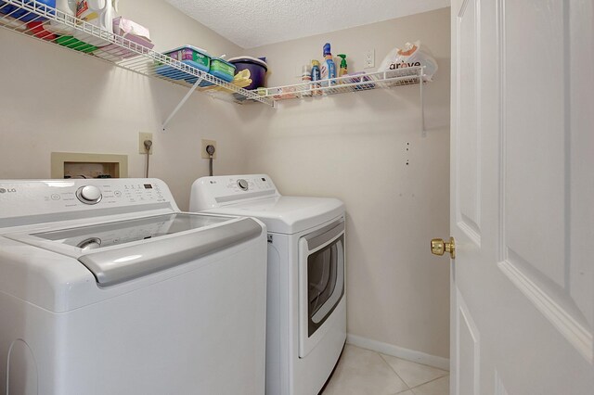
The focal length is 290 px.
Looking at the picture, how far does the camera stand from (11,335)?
0.67 meters

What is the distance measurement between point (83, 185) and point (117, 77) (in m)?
0.68

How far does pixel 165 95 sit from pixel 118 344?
149 centimetres

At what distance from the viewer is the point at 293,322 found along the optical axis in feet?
4.37

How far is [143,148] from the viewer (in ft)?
5.34

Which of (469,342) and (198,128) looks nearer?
(469,342)

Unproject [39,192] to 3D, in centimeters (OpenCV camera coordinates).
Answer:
(-87, -2, 100)

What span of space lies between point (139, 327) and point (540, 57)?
2.98 feet

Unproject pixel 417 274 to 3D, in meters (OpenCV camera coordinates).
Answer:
(0.78, 0.51, 1.92)

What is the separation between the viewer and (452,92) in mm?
963

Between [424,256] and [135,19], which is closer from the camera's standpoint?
[135,19]

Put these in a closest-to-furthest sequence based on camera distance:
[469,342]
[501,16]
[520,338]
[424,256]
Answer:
[520,338]
[501,16]
[469,342]
[424,256]

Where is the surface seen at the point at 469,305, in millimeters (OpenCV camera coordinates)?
(435, 273, 745)

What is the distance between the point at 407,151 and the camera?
6.32 ft

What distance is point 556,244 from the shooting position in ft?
1.12

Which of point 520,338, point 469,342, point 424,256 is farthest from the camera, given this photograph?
point 424,256

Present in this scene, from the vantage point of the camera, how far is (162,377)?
2.52ft

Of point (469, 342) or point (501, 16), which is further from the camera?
point (469, 342)

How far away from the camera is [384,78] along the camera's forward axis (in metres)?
1.74

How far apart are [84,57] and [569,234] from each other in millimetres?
1771

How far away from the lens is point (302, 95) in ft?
7.04

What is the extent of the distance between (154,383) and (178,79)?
1522 millimetres

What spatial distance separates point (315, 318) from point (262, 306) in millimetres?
466
